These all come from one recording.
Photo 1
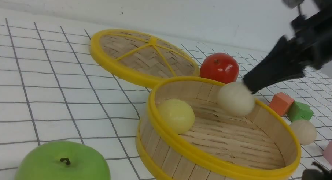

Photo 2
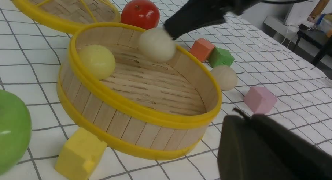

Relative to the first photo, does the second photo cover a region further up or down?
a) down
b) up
a) down
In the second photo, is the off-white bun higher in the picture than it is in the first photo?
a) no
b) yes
b) yes
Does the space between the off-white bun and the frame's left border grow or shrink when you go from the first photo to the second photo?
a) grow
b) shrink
b) shrink
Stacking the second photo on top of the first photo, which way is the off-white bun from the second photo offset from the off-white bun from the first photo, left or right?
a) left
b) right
a) left
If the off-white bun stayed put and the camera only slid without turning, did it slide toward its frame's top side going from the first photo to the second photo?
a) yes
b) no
b) no
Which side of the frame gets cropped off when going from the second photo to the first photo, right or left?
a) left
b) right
b) right
